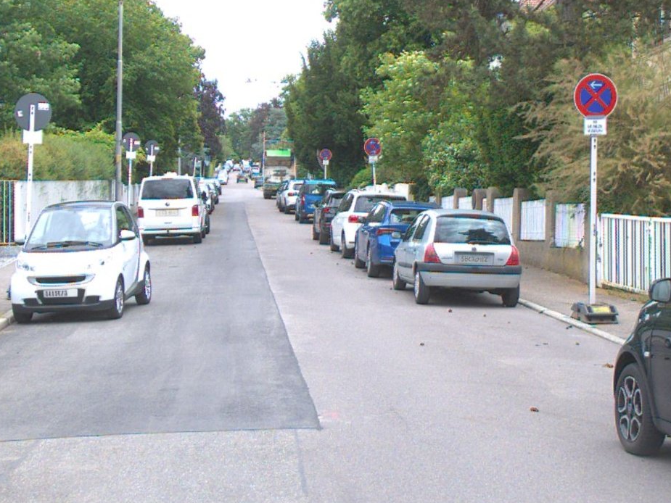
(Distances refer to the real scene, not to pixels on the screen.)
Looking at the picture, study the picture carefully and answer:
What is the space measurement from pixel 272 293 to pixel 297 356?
687cm

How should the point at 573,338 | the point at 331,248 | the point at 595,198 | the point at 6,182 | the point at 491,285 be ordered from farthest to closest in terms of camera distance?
the point at 331,248 → the point at 6,182 → the point at 595,198 → the point at 491,285 → the point at 573,338

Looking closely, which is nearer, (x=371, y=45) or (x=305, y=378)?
(x=305, y=378)

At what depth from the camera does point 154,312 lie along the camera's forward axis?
53.6 feet

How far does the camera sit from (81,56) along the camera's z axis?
51.7 meters

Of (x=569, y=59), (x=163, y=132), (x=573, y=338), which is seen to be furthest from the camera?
(x=163, y=132)

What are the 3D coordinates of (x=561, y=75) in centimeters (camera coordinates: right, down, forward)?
(454, -337, 2353)

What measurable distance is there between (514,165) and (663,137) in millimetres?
5547

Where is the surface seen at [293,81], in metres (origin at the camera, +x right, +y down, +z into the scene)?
(-2.70, -10.39, 74.90)

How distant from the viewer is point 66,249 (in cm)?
1586

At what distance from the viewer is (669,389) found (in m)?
7.41

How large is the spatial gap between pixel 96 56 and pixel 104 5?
137 inches

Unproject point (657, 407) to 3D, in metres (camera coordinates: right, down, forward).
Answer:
(2.05, 0.95, 7.55)

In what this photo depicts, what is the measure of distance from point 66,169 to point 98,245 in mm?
19420

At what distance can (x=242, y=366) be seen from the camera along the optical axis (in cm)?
1111

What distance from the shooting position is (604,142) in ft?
72.0

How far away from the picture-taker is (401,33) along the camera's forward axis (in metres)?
56.2

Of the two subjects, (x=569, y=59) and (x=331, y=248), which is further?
(x=331, y=248)

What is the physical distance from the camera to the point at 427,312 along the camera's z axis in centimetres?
1694

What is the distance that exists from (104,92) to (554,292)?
34.8 m

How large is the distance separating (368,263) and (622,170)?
793cm

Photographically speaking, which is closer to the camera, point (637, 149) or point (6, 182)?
point (637, 149)

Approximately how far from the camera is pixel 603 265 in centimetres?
2136
